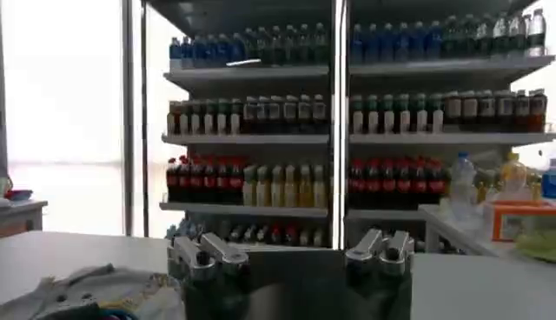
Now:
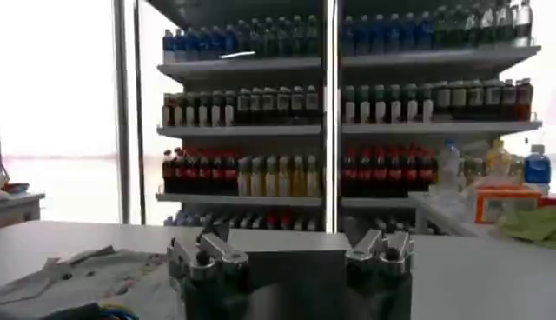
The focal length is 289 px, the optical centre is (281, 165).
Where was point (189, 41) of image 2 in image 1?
[196, 49]
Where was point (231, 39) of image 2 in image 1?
[238, 47]
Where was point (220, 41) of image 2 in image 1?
[226, 49]
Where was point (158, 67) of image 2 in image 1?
[164, 74]
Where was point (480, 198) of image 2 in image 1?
[498, 214]
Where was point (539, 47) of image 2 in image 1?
[553, 57]
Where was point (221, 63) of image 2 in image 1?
[227, 70]
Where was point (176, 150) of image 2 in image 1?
[181, 158]
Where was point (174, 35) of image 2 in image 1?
[181, 43]
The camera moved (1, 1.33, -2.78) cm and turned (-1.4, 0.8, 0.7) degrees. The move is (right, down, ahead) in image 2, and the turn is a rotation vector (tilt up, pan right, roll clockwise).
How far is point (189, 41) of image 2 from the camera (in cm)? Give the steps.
Match in image 1: (196, 49)
Lens distortion: small
Without the rotation = (196, 49) rotated by (1.4, -0.8, -0.7) degrees = (189, 41)
Shift in x = 189 − 189 = 0 px, too small to triangulate
Depth by eye ≈ 156.5 cm
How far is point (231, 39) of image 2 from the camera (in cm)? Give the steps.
Match in image 1: (238, 47)
Lens distortion: small
Without the rotation = (238, 47) rotated by (1.4, -0.8, -0.7) degrees = (232, 39)
Shift in x = 232 − 231 = 1 px, too small to triangulate
Depth by eye ≈ 152.4 cm
